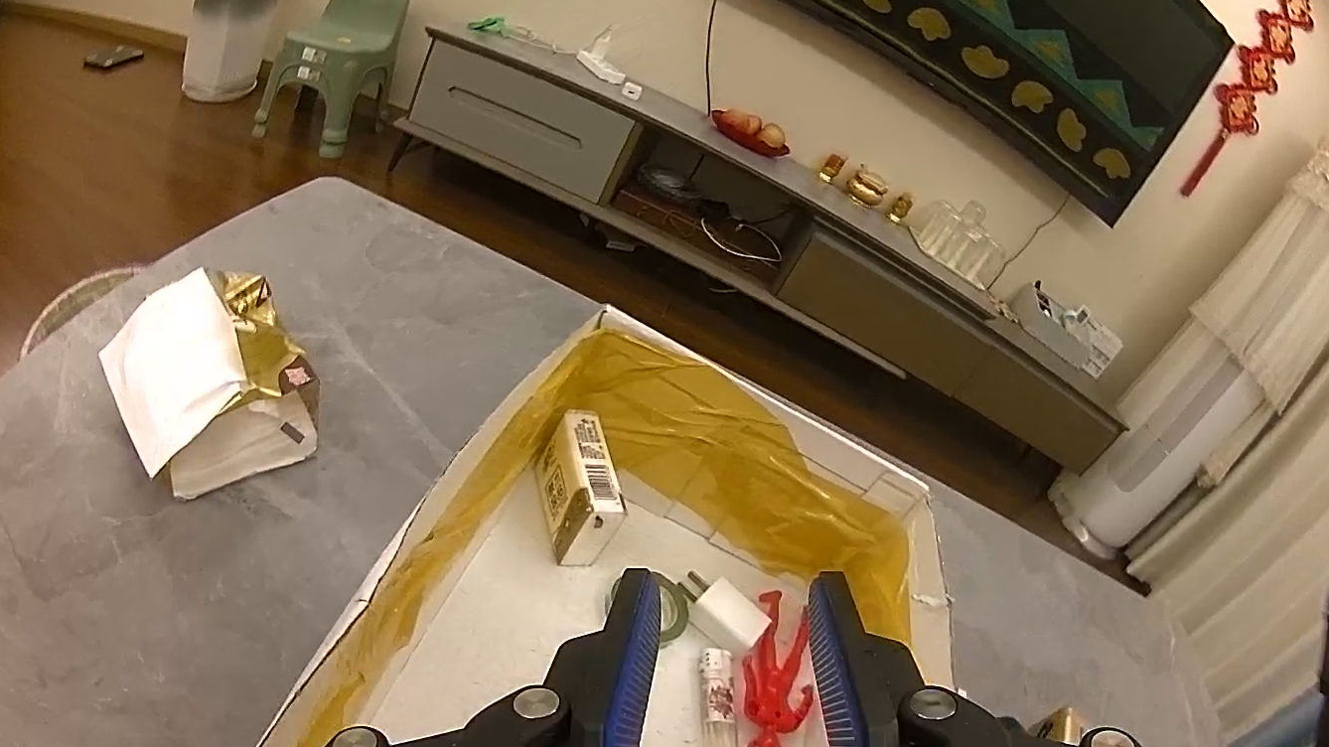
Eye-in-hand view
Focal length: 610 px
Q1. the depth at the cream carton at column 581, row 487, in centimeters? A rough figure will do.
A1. 32

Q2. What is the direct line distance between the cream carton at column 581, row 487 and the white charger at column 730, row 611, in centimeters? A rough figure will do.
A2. 11

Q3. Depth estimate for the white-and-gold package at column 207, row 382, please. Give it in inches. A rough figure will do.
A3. 9

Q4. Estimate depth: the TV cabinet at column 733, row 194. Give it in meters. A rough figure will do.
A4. 1.68

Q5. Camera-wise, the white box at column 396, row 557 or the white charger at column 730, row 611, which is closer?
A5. white box

